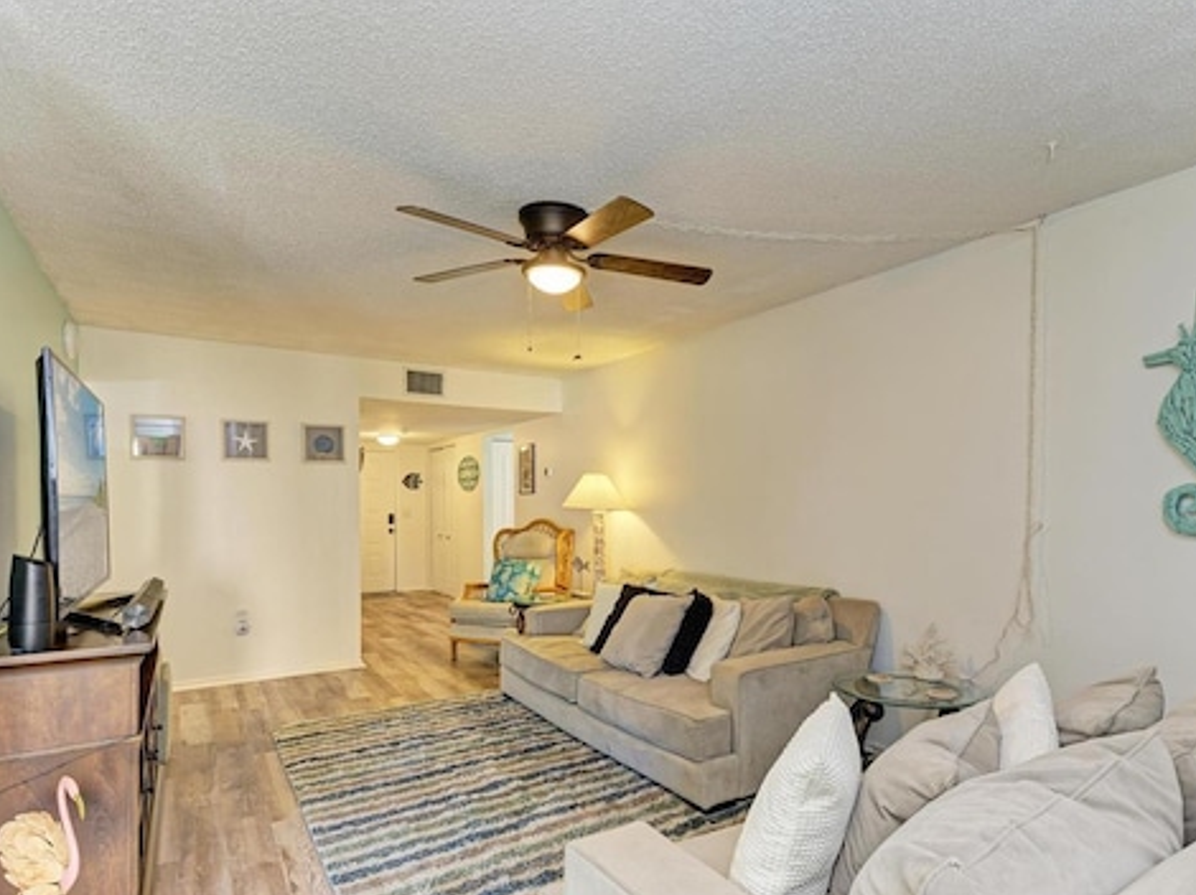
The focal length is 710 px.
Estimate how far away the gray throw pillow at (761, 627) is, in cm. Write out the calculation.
Opposite edges: (734, 637), (793, 636)
Actual size ≈ 27.9 cm
Size in pixels = √((793 - 734)² + (637 - 636)²) = 59 px
Depth = focal length × actual size / size in pixels = 710 × 27.9 / 59 = 335.7 cm
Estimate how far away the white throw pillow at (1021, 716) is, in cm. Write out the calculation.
Opposite edges: (1016, 671), (1033, 759)
Actual size ≈ 18.3 cm
Size in pixels = √((1033 - 1016)² + (759 - 671)²) = 90 px
Depth = focal length × actual size / size in pixels = 710 × 18.3 / 90 = 144.4 cm
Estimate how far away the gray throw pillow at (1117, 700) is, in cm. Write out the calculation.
Opposite edges: (1057, 726), (1164, 691)
Actual size ≈ 24.3 cm
Size in pixels = √((1164 - 1057)² + (726 - 691)²) = 113 px
Depth = focal length × actual size / size in pixels = 710 × 24.3 / 113 = 152.7 cm
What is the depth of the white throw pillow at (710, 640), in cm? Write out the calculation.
Opposite edges: (731, 600), (699, 681)
Actual size ≈ 42.8 cm
Size in pixels = √((731 - 699)² + (681 - 600)²) = 87 px
Depth = focal length × actual size / size in pixels = 710 × 42.8 / 87 = 349.3 cm
